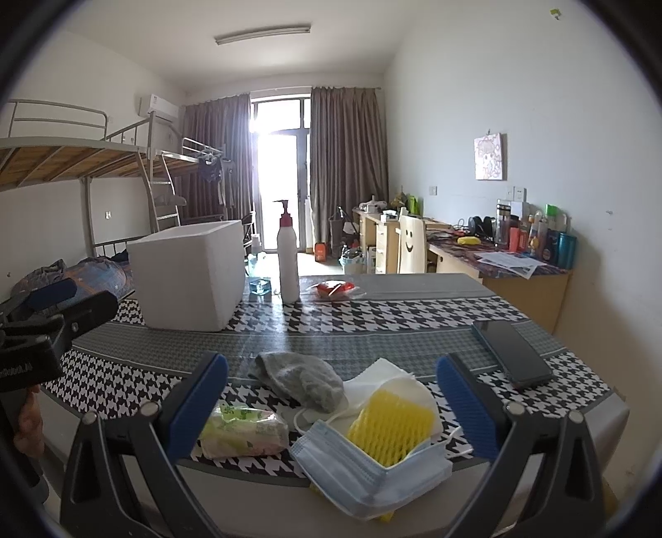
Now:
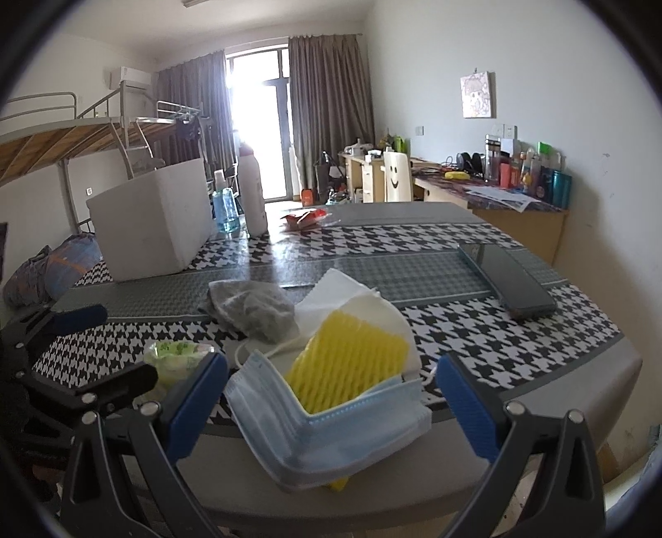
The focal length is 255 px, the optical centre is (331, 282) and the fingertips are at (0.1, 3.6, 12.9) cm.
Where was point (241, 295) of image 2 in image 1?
[293, 368]
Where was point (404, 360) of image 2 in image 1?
[431, 426]
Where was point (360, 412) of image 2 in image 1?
[410, 465]
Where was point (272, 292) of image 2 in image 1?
[321, 368]
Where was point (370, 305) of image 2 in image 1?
[406, 385]
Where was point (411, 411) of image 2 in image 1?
[439, 463]
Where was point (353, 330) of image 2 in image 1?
[394, 405]
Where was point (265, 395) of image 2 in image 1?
[335, 454]
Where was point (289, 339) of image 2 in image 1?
[341, 410]
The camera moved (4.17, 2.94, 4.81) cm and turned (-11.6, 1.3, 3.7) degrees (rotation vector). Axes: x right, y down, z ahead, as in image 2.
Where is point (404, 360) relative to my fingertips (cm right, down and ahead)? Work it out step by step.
Same point in image 1: (431, 426)
Lens distortion: too large to triangulate
Depth ~ 16.2 cm
Right of the camera ~ 5.0 cm
Down from the camera ~ 5.3 cm
From the fingertips = (right, down, depth) - fingertips = (5.0, 5.3, 16.2) - (0.1, 3.6, 12.9) = (4.9, 1.7, 3.3) cm
Between the fingers? no
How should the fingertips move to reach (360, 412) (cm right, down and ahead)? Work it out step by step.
Same point in image 1: (410, 465)
Lens distortion: too large to triangulate
Depth ~ 10.3 cm
Right of the camera ~ 1.3 cm
Down from the camera ~ 5.8 cm
From the fingertips = (right, down, depth) - fingertips = (1.3, 5.8, 10.3) - (0.1, 3.6, 12.9) = (1.2, 2.2, -2.6) cm
Between the fingers? maybe
